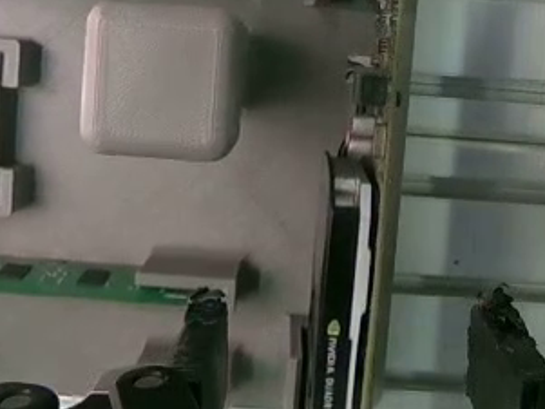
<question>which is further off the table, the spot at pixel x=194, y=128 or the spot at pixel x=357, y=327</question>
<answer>The spot at pixel x=194, y=128.</answer>
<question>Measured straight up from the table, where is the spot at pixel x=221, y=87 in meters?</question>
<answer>0.142 m.</answer>
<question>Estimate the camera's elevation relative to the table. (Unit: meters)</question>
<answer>0.275 m.</answer>
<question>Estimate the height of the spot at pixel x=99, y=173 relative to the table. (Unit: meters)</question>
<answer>0.000 m.</answer>
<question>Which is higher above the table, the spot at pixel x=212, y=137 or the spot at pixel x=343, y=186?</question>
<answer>The spot at pixel x=212, y=137.</answer>
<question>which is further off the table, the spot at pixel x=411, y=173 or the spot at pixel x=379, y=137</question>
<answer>The spot at pixel x=379, y=137.</answer>
